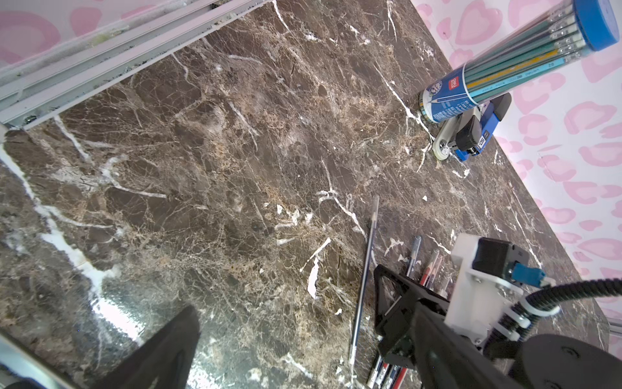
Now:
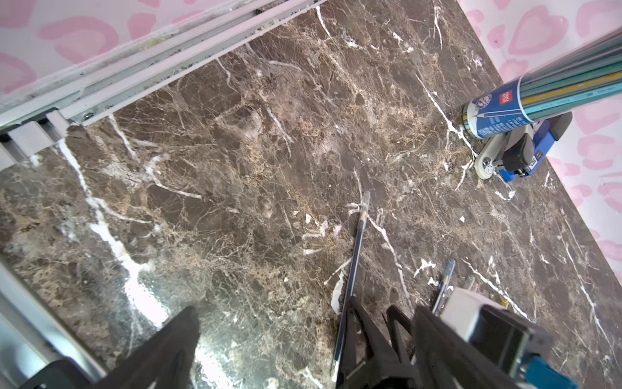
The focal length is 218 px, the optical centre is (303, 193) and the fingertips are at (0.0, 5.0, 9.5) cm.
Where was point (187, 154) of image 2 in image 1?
[147, 153]
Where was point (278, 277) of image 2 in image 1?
[253, 268]
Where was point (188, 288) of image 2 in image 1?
[159, 290]
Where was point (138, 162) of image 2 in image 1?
[93, 164]
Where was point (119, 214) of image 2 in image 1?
[75, 220]
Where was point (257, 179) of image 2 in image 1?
[224, 174]
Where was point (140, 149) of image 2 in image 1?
[93, 151]
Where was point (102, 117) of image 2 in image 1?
[46, 119]
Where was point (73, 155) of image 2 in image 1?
[14, 161]
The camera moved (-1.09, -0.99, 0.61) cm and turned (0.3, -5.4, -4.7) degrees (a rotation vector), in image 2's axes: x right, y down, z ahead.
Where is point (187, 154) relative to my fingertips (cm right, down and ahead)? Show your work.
In image 1: (147, 153)
Lens distortion: small
Without the rotation = (147, 153) rotated by (-0.3, 5.4, 4.7) degrees = (180, 145)
Disparity in y = 145 - 154 = -9 px, too small to triangulate
Depth ≈ 22.2 cm
Right of the camera ≈ -11.8 cm
Down from the camera ≈ -3.7 cm
From the fingertips = (right, down, depth) - fingertips = (-11.8, -3.7, 22.2) - (0.0, 5.0, 9.5) = (-11.8, -8.7, 12.7) cm
Between the fingers? no
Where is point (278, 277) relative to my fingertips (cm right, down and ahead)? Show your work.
In image 1: (253, 268)
Lens distortion: small, but non-square pixels can throw off triangulation
Depth ≈ 23.7 cm
Right of the camera ≈ -2.7 cm
Down from the camera ≈ 8.5 cm
From the fingertips = (right, down, depth) - fingertips = (-2.7, 8.5, 23.7) - (0.0, 5.0, 9.5) = (-2.7, 3.5, 14.2) cm
Between the fingers? no
